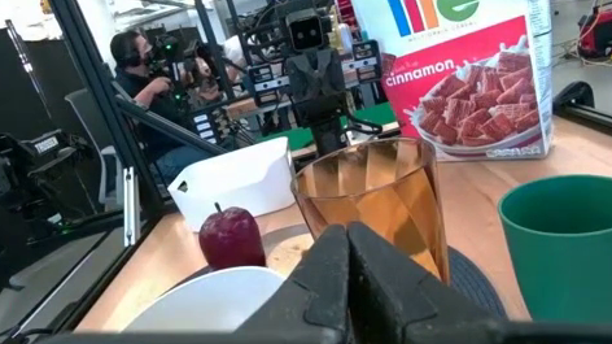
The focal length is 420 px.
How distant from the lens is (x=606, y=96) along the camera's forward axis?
3184mm

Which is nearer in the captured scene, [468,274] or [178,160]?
[468,274]

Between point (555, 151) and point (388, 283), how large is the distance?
591mm

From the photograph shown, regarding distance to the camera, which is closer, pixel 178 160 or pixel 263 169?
pixel 263 169

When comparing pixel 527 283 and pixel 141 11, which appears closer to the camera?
pixel 527 283

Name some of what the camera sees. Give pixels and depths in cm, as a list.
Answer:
- table (585,157): 52.5 cm

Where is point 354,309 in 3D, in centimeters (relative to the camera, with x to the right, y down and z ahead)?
(1.0, 2.9, 8.9)

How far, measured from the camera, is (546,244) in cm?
24.8

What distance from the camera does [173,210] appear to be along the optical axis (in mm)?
825

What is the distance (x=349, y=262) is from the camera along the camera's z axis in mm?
84

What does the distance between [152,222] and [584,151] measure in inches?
27.63

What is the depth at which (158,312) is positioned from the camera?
350mm

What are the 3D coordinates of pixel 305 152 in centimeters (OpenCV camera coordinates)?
(-0.2, -4.0, 86.2)

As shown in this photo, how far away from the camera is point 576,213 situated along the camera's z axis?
11.43 inches

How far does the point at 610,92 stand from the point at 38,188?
3771 mm

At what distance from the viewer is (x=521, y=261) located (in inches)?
10.61

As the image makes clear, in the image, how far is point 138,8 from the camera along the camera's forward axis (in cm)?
465.5

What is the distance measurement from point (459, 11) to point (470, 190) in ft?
0.741
